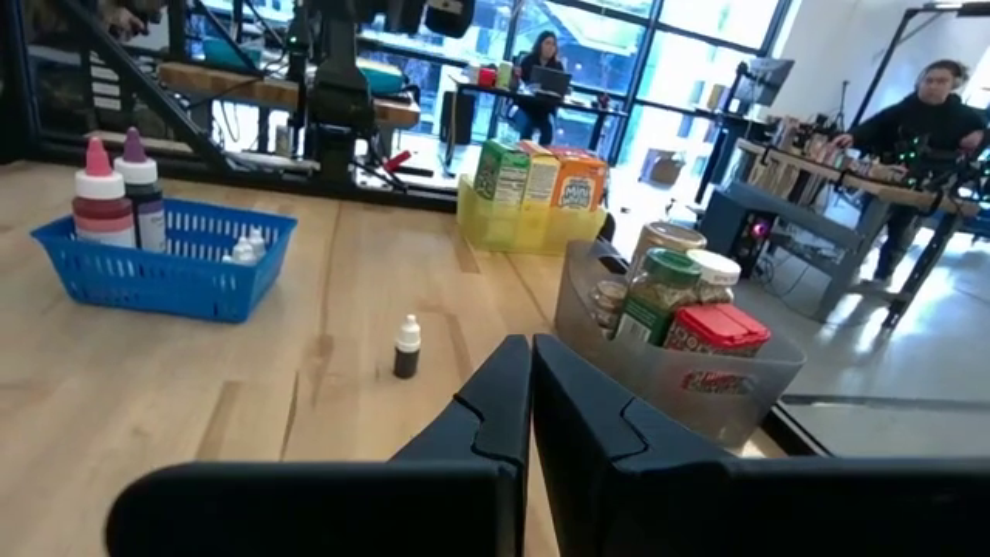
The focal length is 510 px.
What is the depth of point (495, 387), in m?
0.078
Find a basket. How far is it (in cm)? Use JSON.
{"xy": [177, 283], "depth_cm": 36.4}
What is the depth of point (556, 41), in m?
3.960
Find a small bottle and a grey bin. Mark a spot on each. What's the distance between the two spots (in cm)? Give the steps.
Small bottle: at (407, 339), depth ≈ 36.9 cm
Grey bin: at (716, 392), depth ≈ 34.1 cm
Gap in the image plane ≈ 21.7 cm
Depth gap = 36.9 - 34.1 = 2.8 cm
Total distance = sqrt(gap in the image plane^2 + depth gap^2) = sqrt(21.7^2 + 2.8^2) = 21.9 cm
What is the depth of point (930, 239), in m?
3.043
